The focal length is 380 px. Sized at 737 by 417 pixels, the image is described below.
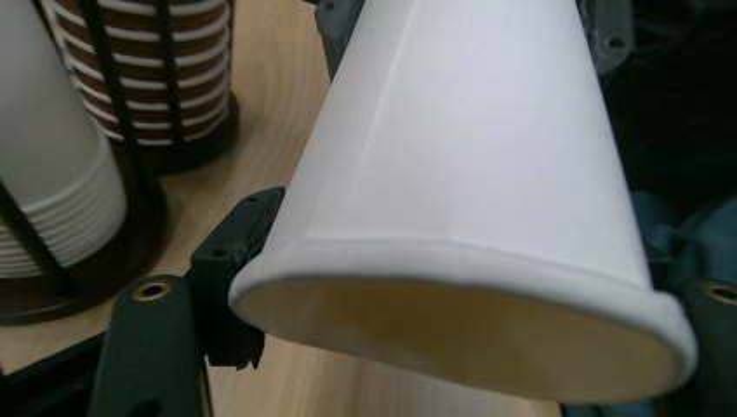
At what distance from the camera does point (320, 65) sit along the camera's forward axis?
1.193 ft

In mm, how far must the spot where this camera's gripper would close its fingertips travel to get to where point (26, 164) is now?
139

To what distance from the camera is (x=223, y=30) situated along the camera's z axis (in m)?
0.216

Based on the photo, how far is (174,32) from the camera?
0.185m

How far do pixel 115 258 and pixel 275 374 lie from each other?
0.324 ft

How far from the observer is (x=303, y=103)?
1.051 feet

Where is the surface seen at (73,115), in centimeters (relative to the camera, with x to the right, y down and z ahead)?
(-11.9, -3.8, 15.1)

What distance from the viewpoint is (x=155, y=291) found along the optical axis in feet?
0.234

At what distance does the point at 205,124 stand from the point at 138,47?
0.064 meters

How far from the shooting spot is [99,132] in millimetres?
173

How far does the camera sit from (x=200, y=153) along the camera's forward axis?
24.6cm

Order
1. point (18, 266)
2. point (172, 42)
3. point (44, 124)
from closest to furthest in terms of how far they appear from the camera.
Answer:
point (44, 124) → point (18, 266) → point (172, 42)

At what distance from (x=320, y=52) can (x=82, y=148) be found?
267mm

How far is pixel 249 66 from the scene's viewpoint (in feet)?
1.091

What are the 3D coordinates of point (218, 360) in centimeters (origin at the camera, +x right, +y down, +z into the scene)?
(-3.2, 3.2, 8.0)

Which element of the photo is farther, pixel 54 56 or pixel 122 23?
pixel 122 23

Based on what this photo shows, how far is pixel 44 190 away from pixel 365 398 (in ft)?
0.549

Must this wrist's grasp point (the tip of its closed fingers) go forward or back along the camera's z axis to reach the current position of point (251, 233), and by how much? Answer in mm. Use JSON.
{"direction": "back", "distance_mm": 31}

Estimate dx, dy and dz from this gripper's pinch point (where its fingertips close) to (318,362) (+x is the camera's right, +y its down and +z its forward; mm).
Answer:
(-35, 72, 80)

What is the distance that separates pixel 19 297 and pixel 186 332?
6.43 inches

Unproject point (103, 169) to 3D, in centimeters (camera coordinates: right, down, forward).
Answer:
(-12.1, -1.8, 17.1)

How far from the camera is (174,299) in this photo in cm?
6.7

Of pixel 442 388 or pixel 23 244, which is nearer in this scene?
pixel 23 244

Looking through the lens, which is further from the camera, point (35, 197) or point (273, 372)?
point (273, 372)

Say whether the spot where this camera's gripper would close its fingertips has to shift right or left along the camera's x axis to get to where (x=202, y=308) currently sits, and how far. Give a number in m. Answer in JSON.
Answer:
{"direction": "left", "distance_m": 0.042}

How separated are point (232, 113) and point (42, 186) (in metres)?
0.141

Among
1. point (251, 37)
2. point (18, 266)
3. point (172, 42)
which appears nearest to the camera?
point (18, 266)
